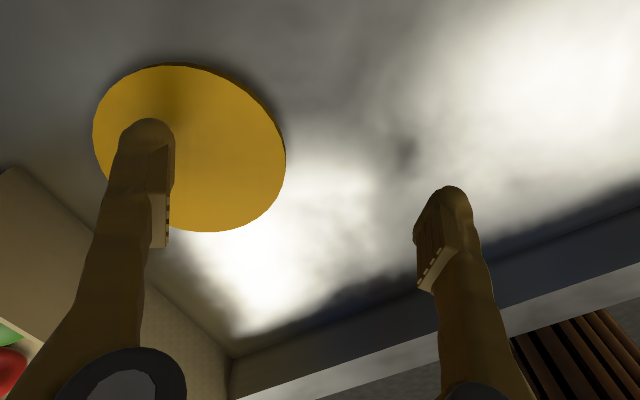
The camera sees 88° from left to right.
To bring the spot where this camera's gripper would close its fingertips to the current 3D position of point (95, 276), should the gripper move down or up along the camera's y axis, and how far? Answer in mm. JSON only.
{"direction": "down", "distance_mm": 22}

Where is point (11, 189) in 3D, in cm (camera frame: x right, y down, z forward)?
(-13.2, -0.4, 14.1)

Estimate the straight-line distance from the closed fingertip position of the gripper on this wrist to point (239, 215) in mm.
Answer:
45

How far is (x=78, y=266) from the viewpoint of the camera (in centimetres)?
15.7

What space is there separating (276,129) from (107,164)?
75 mm

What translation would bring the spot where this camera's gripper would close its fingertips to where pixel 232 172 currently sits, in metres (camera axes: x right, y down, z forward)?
(-0.034, -0.006, 0.012)

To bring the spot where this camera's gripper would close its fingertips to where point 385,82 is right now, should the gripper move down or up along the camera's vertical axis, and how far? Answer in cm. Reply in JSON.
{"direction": "up", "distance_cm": 4.1}

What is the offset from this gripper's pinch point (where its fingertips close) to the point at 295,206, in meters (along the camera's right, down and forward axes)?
(-0.007, 0.010, 0.031)

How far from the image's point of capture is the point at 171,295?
0.201 meters

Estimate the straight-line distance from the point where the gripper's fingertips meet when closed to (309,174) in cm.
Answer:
2.2

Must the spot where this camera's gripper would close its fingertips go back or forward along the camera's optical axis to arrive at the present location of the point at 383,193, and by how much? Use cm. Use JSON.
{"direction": "forward", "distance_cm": 2.9}

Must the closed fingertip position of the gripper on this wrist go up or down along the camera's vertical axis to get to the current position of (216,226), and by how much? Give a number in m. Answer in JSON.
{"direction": "down", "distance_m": 0.020}

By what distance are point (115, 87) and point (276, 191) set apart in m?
0.075

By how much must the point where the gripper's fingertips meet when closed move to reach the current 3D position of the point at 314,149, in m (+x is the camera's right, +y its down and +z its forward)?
(0.003, -0.016, 0.014)

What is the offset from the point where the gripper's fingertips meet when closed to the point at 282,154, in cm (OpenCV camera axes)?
(-1.1, -1.3, 0.8)

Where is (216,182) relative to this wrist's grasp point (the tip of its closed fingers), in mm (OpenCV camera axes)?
(-42, -1, 14)

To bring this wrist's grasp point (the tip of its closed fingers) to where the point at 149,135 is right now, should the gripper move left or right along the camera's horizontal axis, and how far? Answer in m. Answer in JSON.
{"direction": "left", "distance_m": 0.050}

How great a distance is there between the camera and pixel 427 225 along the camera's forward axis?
5.16 inches

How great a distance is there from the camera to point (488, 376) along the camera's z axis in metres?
0.072

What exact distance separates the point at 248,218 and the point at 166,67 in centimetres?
7.4
